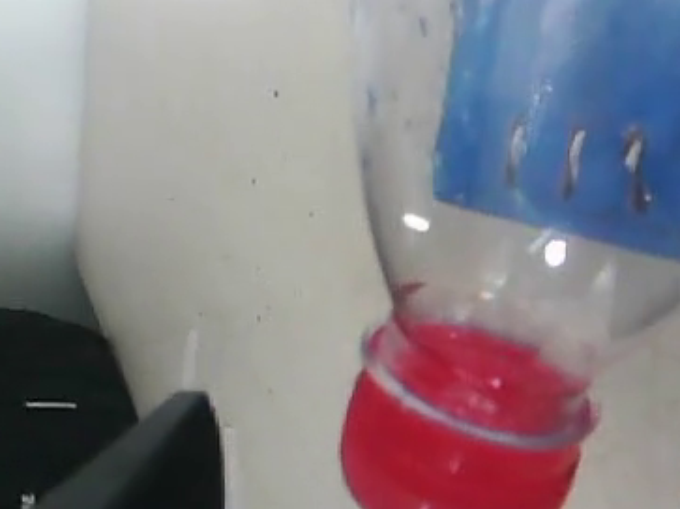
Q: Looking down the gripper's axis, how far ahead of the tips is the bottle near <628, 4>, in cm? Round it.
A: ~5 centimeters
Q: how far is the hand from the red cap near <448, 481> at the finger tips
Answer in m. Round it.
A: ~0.01 meters
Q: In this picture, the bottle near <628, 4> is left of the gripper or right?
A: right
